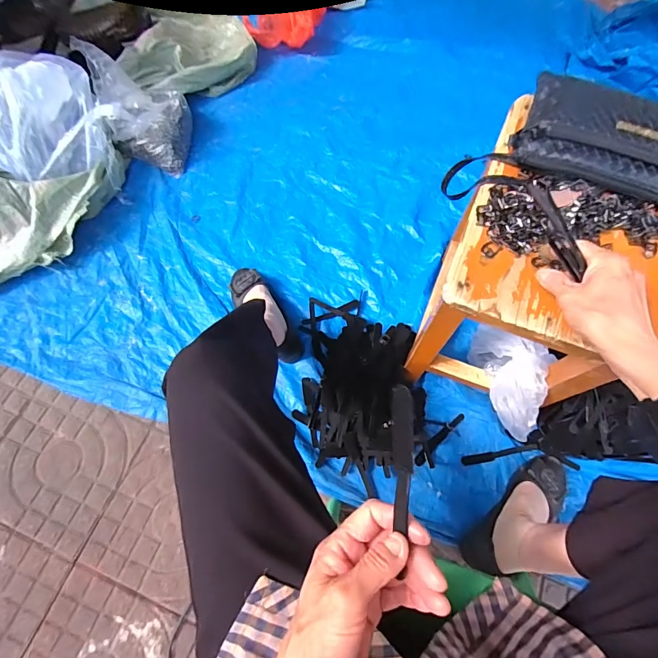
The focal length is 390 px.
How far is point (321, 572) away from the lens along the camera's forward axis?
25.4 cm

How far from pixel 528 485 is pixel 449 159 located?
76.4 centimetres

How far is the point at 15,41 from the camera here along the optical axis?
107.9cm

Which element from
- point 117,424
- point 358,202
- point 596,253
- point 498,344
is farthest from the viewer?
point 358,202

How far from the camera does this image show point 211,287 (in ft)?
2.85

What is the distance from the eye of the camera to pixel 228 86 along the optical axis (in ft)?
3.54

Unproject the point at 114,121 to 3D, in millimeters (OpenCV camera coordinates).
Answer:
(-492, -476, 901)

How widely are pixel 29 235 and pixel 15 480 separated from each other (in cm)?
49.2

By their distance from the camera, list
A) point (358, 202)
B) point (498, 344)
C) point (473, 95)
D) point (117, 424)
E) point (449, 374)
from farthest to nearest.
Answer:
point (473, 95) > point (358, 202) > point (117, 424) > point (449, 374) > point (498, 344)

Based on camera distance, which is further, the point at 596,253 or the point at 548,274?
the point at 548,274

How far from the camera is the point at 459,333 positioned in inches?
31.98

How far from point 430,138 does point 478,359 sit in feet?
2.06

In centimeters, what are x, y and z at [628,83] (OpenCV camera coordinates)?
(78.0, -64.0, 102.5)

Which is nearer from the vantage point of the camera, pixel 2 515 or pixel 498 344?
pixel 498 344

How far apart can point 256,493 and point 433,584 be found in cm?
16.1

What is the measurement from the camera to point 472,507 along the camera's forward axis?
691mm

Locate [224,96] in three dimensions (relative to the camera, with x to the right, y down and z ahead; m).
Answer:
(-0.284, -0.635, 1.071)

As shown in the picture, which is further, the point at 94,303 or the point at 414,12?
the point at 414,12

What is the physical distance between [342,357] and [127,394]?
436mm

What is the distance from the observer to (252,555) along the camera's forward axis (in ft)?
1.08

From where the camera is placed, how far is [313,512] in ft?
1.18

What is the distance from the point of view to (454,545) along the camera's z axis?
68.2cm

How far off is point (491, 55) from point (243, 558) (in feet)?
4.48
